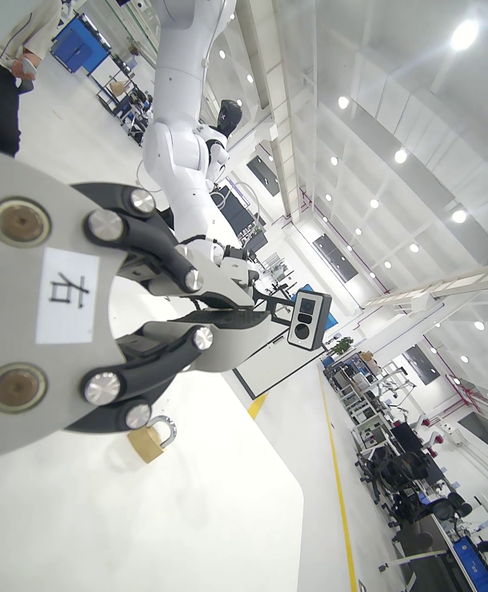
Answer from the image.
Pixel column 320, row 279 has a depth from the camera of 5.9 metres.
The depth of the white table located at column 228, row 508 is 0.3 metres.
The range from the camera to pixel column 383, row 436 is 4.0 metres.
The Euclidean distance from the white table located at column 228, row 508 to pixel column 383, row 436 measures 4.9 metres.
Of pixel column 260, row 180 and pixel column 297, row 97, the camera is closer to pixel column 297, row 97.
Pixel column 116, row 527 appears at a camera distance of 0.2 metres.
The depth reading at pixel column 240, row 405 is 0.5 metres.
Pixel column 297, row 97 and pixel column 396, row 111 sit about 2.1 metres from each other.
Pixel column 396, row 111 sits 2.8 metres from the camera.
